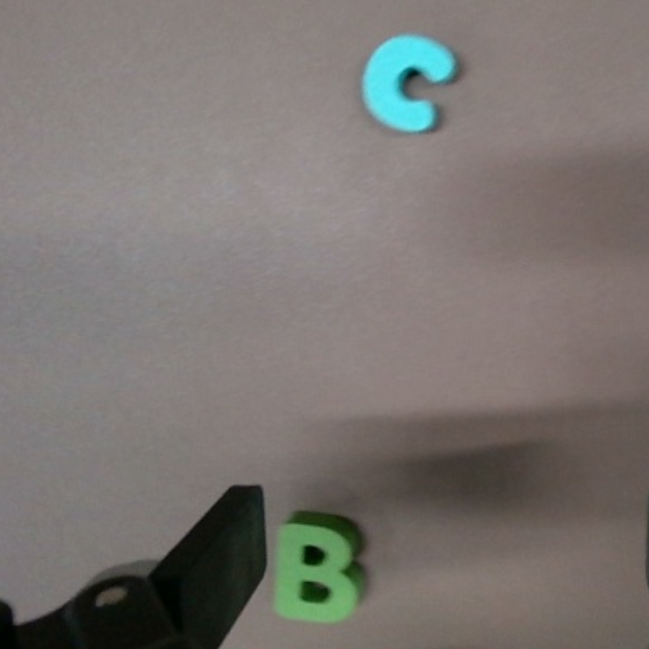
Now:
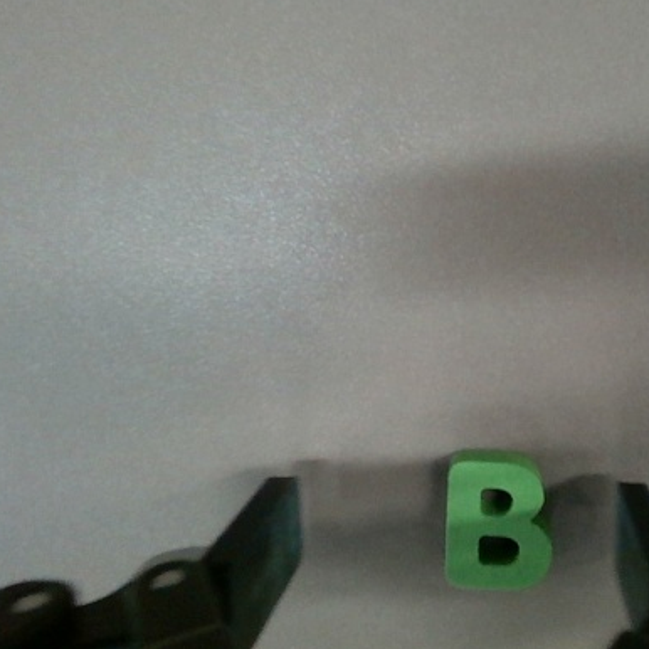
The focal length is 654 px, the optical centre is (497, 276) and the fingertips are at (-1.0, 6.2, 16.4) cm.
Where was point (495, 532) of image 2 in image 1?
[312, 578]
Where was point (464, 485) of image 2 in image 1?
[289, 541]
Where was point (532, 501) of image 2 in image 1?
[341, 557]
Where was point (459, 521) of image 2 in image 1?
[287, 568]
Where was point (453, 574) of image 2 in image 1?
[282, 607]
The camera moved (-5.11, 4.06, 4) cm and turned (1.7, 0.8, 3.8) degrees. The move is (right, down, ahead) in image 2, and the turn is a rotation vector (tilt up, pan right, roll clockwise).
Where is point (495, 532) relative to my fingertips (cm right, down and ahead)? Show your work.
Match in image 1: (312, 578)
Lens distortion: small
With the camera's turn undone = (312, 578) rotated by (-1.7, -0.8, -3.8) degrees = (321, 615)
Disparity in x = 321 - 495 = -174 px
Pixels from centre = 321 - 497 = -176 px
Depth = (focal length · move right - pixels from centre · move ahead) / disparity = (654 · (-5.11) - (-176) · 4) / (-174) = (-3341.94 - (-704)) / (-174) = -2637.94 / (-174) = 15.2 cm
Right of the camera = (x - centre x) · depth / focal length = (495 - 497) · 15.2 / 654 = 0.0 cm
Down from the camera = (y - centre y) · depth / focal length = (532 - 276) · 15.2 / 654 = 5.9 cm
From the fingertips = (right, down, depth) - fingertips = (0.0, 5.9, 15.2) - (-1.0, 6.2, 16.4) = (1.0, -0.3, -1.2) cm
Between the fingers? yes
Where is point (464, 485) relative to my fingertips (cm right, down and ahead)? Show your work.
Match in image 1: (289, 541)
Lens distortion: small
With the camera's turn undone = (289, 541) rotated by (-1.7, -0.8, -3.8) degrees = (295, 579)
Disparity in x = 295 - 464 = -169 px
Pixels from centre = 295 - 497 = -202 px
Depth = (focal length · move right - pixels from centre · move ahead) / disparity = (654 · (-5.11) - (-202) · 4) / (-169) = (-3341.94 - (-808)) / (-169) = -2533.94 / (-169) = 15.0 cm
Right of the camera = (x - centre x) · depth / focal length = (464 - 497) · 15.0 / 654 = -0.8 cm
Down from the camera = (y - centre y) · depth / focal length = (485 - 276) · 15.0 / 654 = 4.8 cm
From the fingertips = (right, down, depth) - fingertips = (-0.8, 4.8, 15.0) - (-1.0, 6.2, 16.4) = (0.2, -1.4, -1.4) cm
Between the fingers? maybe
